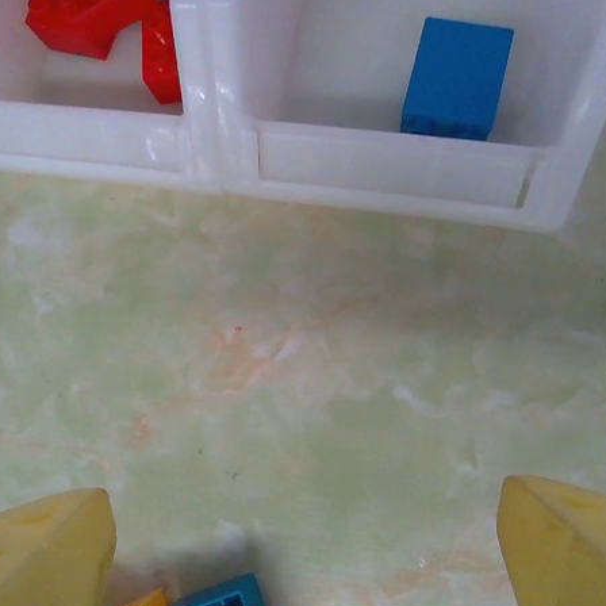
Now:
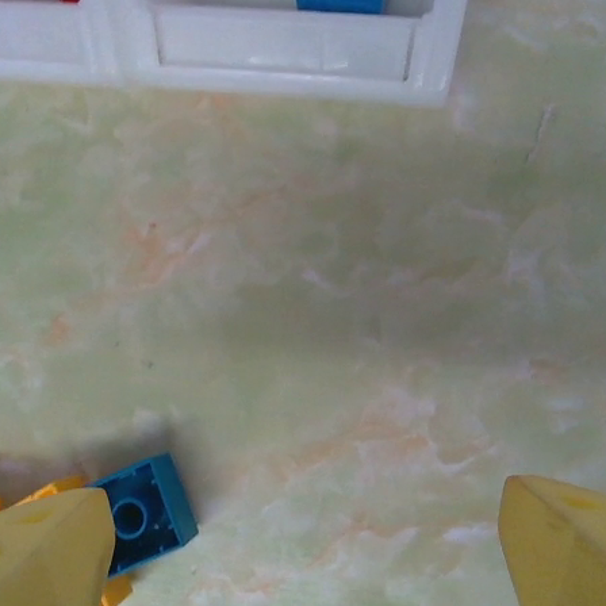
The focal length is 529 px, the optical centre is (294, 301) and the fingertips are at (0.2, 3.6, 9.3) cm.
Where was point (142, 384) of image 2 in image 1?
[225, 495]
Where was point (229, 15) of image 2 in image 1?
[334, 136]
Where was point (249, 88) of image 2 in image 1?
[349, 203]
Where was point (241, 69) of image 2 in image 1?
[342, 187]
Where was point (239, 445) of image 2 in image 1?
[324, 567]
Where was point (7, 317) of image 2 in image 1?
[89, 414]
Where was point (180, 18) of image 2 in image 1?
[283, 137]
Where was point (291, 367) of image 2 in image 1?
[380, 488]
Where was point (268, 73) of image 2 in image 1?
[371, 192]
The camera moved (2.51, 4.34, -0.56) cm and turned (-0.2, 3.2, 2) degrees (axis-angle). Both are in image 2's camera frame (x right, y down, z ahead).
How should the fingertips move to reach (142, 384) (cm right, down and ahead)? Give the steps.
Match in image 1: (225, 495)
Lens distortion: small
Corrected for the turn = (225, 495) rotated by (0.2, -3.2, -2) degrees = (202, 497)
Disparity in y = 497 - 384 = 113 px
Pixels from centre = 497 - 301 = 196 px
Depth = (focal length · move down - pixels from centre · move ahead) / disparity = (529 · 4.34 - 196 · (-0.56)) / 113 = (2295.86 - (-109.76)) / 113 = 2405.62 / 113 = 21.3 cm
Right of the camera = (x - centre x) · depth / focal length = (142 - 294) · 21.3 / 529 = -6.1 cm
Down from the camera = (y - centre y) · depth / focal length = (384 - 301) · 21.3 / 529 = 3.3 cm
From the fingertips = (right, down, depth) - fingertips = (-6.1, 3.3, 21.3) - (0.2, 3.6, 9.3) = (-6.3, -0.3, 12.0) cm
Between the fingers? no
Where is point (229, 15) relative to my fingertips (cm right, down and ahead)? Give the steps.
Match in image 1: (334, 136)
Lens distortion: small
Corrected for the turn = (334, 136) rotated by (0.2, -3.2, -2) degrees = (299, 134)
Disparity in y = 134 - 15 = 119 px
Pixels from centre = 134 - 301 = -167 px
Depth = (focal length · move down - pixels from centre · move ahead) / disparity = (529 · 4.34 - (-167) · (-0.56)) / 119 = (2295.86 - 93.52) / 119 = 2202.34 / 119 = 18.5 cm
Right of the camera = (x - centre x) · depth / focal length = (229 - 294) · 18.5 / 529 = -2.3 cm
Down from the camera = (y - centre y) · depth / focal length = (15 - 301) · 18.5 / 529 = -10.0 cm
From the fingertips = (right, down, depth) - fingertips = (-2.3, -10.0, 18.5) - (0.2, 3.6, 9.3) = (-2.5, -13.6, 9.2) cm
Between the fingers? no
